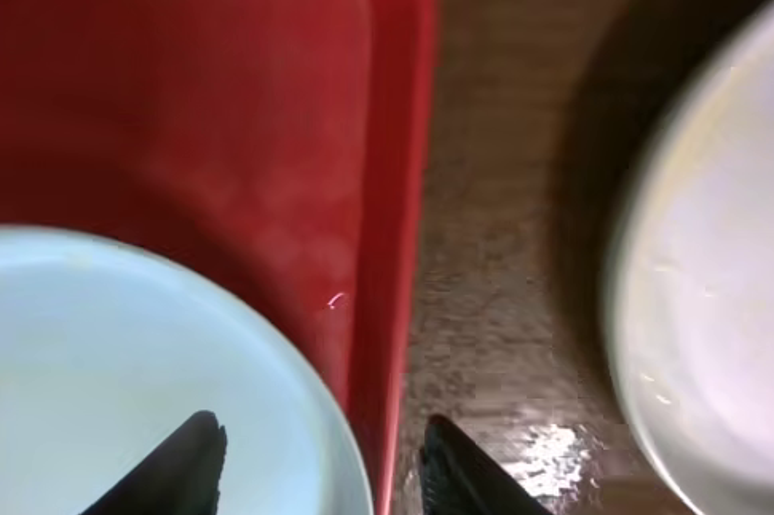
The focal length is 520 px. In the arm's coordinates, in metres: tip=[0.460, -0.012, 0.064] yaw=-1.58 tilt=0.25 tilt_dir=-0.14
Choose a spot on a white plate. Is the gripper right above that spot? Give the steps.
White plate: pixel (69, 342)
Going straight down, the gripper lands at: (310, 314)
Error right in the image ≈ -0.077 m
Error up in the image ≈ -0.008 m
Image right, in the arm's axes = (cos(yaw), sin(yaw)) = (cos(-1.58), sin(-1.58)) = (-0.009, -1.000)
Image up, in the arm's axes = (-sin(yaw), cos(yaw)) = (1.000, -0.009)
Move = error right × image right + error up × image up = -0.077 × (-0.009, -1.000) + (-0.008) × (1.000, -0.009) = (-0.007, 0.077) m
Target = tip + move = (0.460, -0.012) + (-0.007, 0.077) = (0.453, 0.065) m
Distance to move = √((-0.007)² + 0.077²) = 0.077 m
Lined up (within 0.02 m)? 0.077 ≥ 0.02, so no
